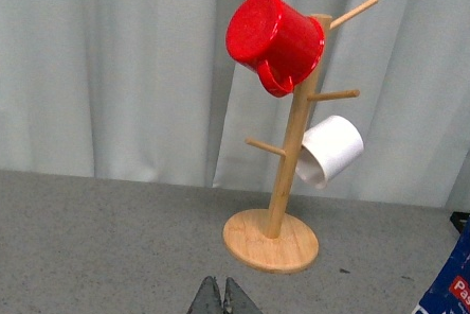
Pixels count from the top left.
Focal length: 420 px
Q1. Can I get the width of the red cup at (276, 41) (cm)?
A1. 6.6 cm wide.

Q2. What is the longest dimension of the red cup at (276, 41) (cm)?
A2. About 9.3 cm.

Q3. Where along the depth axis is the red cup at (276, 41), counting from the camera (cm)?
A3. 37.7 cm.

